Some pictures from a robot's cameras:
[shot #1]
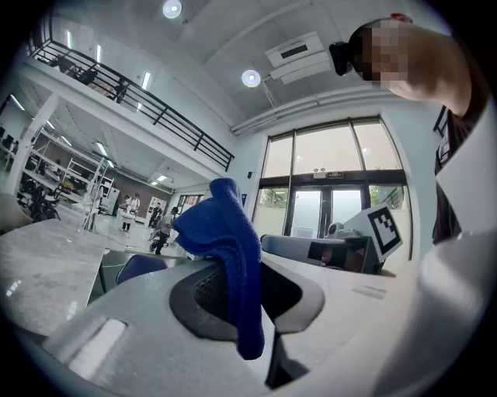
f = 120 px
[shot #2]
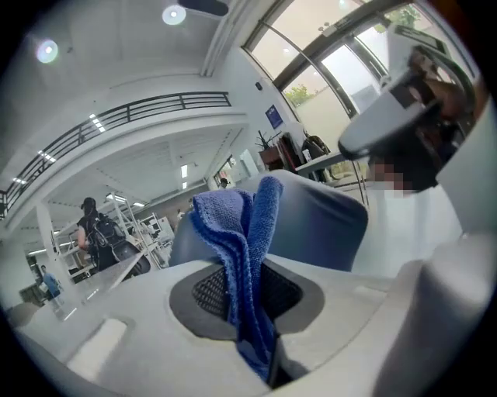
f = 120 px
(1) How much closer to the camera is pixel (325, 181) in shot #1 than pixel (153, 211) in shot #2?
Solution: 2.9m
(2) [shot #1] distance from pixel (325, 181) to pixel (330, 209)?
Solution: Approx. 0.7m
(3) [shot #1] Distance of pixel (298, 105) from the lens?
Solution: Approx. 2.9m
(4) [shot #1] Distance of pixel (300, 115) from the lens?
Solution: Approx. 3.1m
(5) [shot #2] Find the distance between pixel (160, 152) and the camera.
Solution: Approx. 2.7m
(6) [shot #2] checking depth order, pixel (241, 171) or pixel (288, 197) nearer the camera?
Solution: Pixel (288, 197)
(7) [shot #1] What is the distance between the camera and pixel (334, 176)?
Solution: Approx. 2.2m
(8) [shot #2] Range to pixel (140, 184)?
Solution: Approx. 3.6m
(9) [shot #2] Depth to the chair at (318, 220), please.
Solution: Approx. 0.2m
